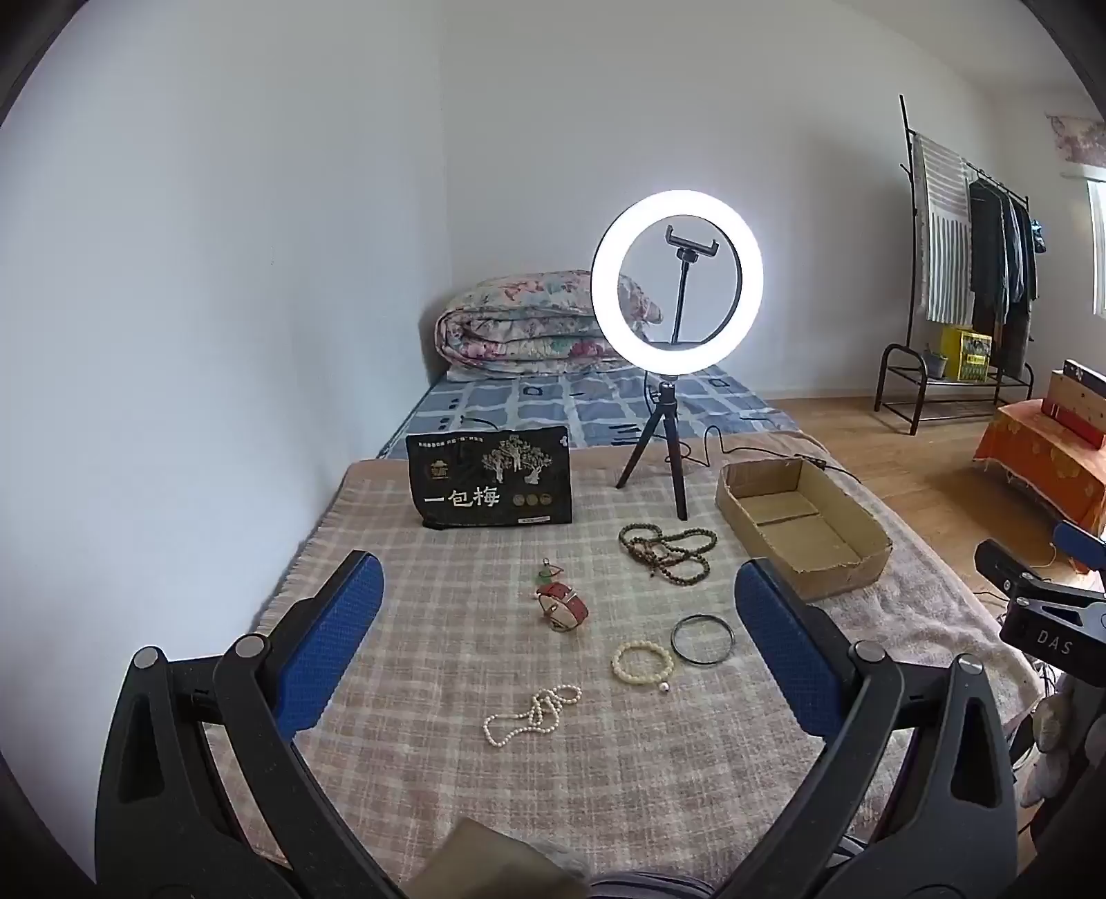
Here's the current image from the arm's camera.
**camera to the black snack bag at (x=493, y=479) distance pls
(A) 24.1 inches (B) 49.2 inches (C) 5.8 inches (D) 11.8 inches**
(A) 24.1 inches

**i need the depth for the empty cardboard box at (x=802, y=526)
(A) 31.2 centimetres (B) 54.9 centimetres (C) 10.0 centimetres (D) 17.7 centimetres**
(B) 54.9 centimetres

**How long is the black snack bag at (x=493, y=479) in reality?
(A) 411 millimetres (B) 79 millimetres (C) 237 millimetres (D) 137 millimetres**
(C) 237 millimetres

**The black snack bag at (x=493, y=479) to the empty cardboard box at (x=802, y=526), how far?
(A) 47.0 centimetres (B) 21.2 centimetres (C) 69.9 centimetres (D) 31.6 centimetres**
(A) 47.0 centimetres

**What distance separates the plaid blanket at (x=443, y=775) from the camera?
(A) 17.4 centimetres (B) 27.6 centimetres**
(B) 27.6 centimetres

